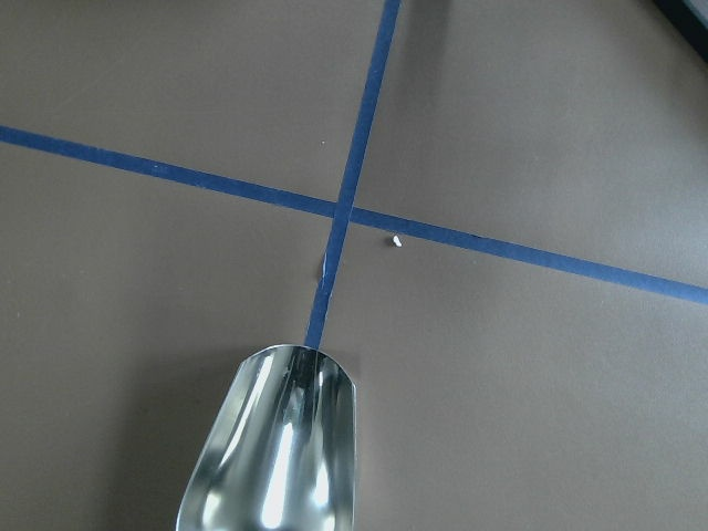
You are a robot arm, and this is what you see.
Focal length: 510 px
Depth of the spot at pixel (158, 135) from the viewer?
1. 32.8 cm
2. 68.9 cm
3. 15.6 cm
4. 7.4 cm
1.
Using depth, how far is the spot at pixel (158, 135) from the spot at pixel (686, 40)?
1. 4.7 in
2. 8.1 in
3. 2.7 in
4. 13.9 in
4.
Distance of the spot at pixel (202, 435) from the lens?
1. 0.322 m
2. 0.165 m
1.
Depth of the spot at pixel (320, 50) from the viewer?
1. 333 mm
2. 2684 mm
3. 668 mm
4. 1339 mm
1.
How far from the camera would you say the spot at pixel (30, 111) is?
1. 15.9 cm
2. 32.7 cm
2.
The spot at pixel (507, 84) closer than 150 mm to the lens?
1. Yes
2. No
2.
